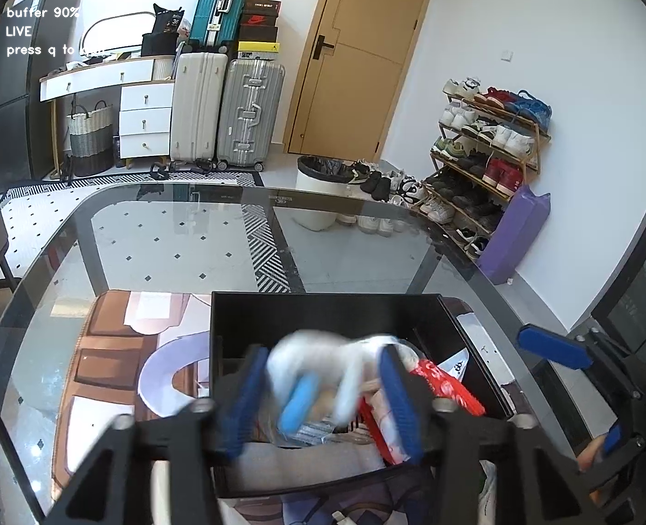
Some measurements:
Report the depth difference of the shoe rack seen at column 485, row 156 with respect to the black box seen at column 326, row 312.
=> About 1.17 metres
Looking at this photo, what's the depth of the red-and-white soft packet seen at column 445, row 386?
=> About 0.14 metres
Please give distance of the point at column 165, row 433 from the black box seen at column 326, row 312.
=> About 0.14 metres
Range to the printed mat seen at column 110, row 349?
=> About 0.18 metres
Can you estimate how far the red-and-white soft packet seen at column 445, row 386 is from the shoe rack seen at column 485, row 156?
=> About 1.66 metres
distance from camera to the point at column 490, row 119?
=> About 1.25 metres
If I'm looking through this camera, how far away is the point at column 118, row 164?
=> About 1.43 metres
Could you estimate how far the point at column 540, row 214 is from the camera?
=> About 1.10 metres
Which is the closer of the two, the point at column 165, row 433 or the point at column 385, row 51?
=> The point at column 165, row 433
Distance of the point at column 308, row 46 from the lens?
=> About 1.69 metres
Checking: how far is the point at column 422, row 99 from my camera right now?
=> About 1.95 metres
